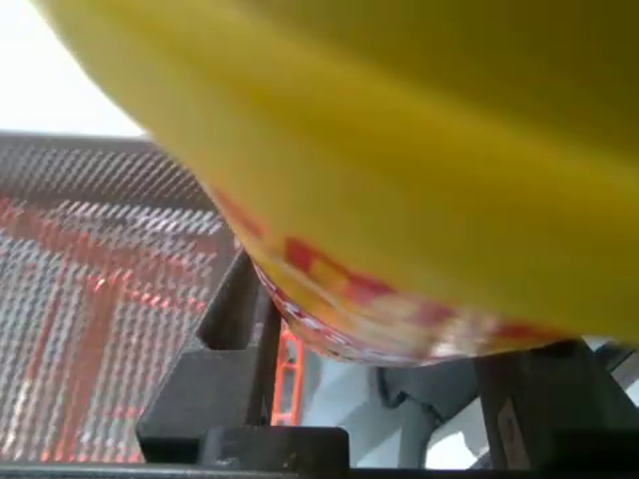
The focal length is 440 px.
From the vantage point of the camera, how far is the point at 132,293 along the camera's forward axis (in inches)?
16.72

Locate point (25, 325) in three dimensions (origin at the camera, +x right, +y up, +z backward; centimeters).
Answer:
(-27.8, -8.2, -41.8)

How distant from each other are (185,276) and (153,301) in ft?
0.12

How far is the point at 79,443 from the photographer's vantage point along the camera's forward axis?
14.86 inches

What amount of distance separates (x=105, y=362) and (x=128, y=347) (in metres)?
0.02

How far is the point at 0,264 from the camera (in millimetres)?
438

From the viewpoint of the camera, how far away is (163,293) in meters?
0.42

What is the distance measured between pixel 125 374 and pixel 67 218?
171 millimetres

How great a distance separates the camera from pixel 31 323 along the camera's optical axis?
41.8 cm

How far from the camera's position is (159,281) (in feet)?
1.41

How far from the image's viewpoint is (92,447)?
1.232 feet

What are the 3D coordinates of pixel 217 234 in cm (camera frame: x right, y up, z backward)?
(-10.2, 0.4, -44.0)

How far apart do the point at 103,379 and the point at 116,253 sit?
0.12 m

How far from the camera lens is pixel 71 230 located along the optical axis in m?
0.44

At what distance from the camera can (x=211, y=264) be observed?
0.43m

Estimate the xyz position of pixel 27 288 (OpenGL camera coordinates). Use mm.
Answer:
(-285, -48, -430)
